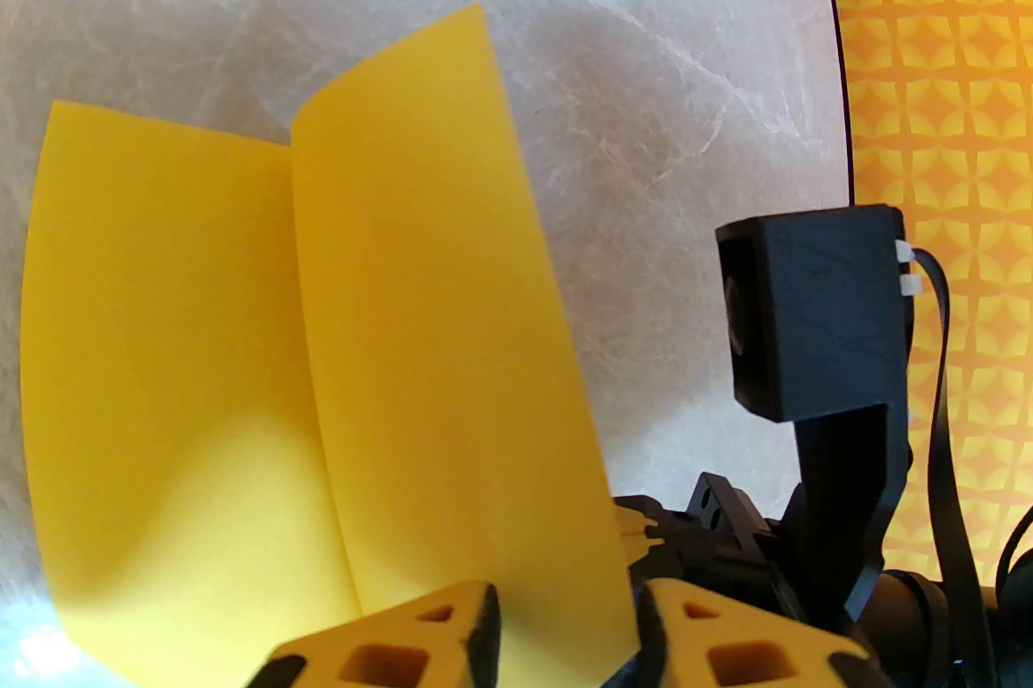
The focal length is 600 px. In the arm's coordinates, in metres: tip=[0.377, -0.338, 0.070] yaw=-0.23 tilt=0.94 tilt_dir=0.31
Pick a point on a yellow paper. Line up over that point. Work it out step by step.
Yellow paper: at (457, 427)
Where the gripper would land: (520, 575)
Error right in the picture: about -0.005 m
Error up in the picture: about 0.026 m
Picture right, in the arm's axes = (cos(yaw), sin(yaw)) = (cos(-0.23), sin(-0.23)) = (0.974, -0.228)
Picture up, in the arm's axes = (-sin(yaw), cos(yaw)) = (0.228, 0.974)
Move = error right * picture right + error up * picture up = -0.005 * (0.974, -0.228) + 0.026 * (0.228, 0.974) = (0.001, 0.026) m
Target = tip + move = (0.377, -0.338) + (0.001, 0.026) = (0.378, -0.312) m
Distance to move = sqrt(0.001^2 + 0.026^2) = 0.026 m
Lined up before the move (within 0.02 m)? 0.026 >= 0.02, so no
